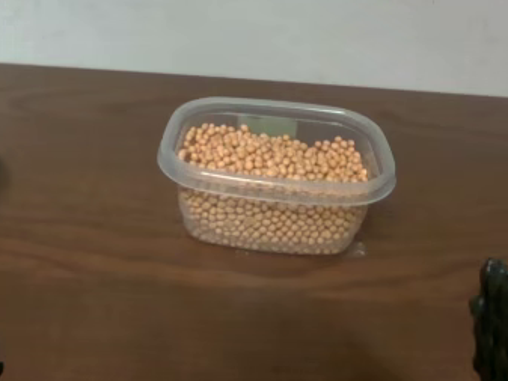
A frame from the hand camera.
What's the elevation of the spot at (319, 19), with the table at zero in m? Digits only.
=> 0.082
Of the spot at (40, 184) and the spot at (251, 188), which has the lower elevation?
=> spot at (40, 184)
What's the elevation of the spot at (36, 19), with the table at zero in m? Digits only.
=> 0.060
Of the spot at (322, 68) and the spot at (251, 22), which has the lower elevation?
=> spot at (322, 68)
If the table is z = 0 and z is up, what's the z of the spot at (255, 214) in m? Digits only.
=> 0.039
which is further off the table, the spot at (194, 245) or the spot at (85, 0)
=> spot at (85, 0)
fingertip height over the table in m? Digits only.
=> 0.166
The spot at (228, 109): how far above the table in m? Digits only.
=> 0.067
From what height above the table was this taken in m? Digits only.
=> 0.246
